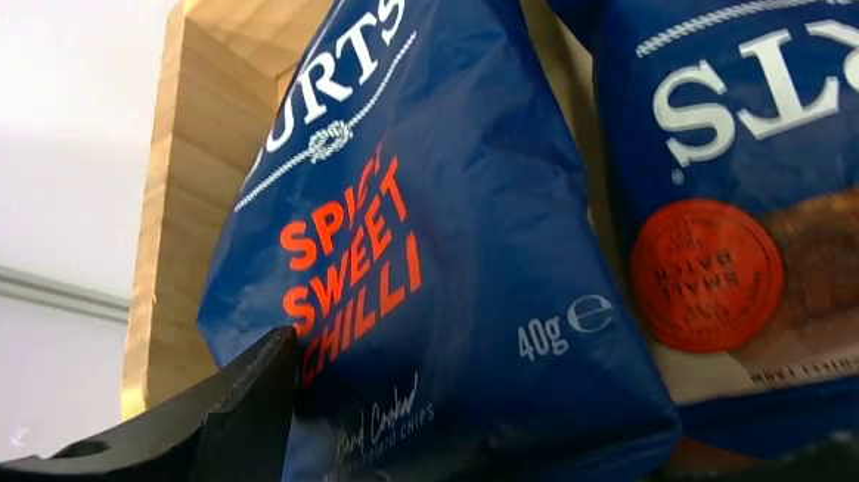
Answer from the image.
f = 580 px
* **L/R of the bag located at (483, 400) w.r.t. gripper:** right
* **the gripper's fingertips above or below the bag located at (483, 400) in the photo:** above
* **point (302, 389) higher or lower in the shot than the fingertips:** lower
